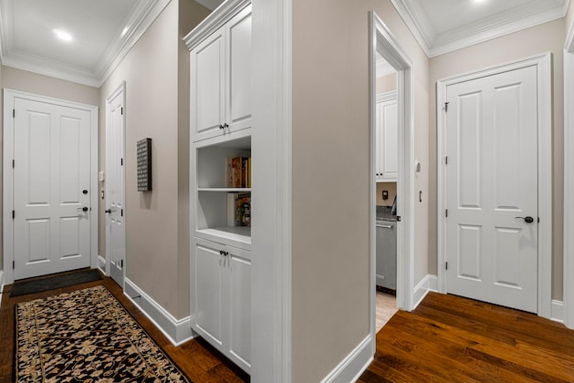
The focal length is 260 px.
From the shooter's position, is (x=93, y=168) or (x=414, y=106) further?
(x=93, y=168)

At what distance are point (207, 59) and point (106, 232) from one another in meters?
2.93

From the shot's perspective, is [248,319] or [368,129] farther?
[368,129]

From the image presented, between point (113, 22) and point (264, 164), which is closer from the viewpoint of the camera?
point (264, 164)

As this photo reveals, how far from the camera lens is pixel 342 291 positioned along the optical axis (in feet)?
4.97

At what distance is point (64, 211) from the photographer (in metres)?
3.57

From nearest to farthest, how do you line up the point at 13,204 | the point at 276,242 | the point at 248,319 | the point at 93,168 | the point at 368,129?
the point at 276,242
the point at 248,319
the point at 368,129
the point at 13,204
the point at 93,168

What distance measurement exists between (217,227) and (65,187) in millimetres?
3032

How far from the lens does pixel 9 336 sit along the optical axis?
1998 millimetres

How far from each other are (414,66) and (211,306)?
110 inches

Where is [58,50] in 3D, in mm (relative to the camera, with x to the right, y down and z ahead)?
(-2840, -1755, 3160)

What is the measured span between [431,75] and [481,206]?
1.57m

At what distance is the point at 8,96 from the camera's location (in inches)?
124

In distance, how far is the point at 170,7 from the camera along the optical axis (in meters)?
2.02

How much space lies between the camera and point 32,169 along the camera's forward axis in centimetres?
333

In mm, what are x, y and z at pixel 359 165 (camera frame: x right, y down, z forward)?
(466, -169, 1659)

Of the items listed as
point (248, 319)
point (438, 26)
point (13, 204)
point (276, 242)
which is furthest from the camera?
point (13, 204)

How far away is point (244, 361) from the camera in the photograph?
4.92 feet

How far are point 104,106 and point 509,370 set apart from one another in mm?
5080

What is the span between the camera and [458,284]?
279cm

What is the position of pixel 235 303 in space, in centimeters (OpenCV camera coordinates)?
(-31, 67, 154)

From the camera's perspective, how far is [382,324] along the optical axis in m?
2.22

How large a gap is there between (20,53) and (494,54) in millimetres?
5472
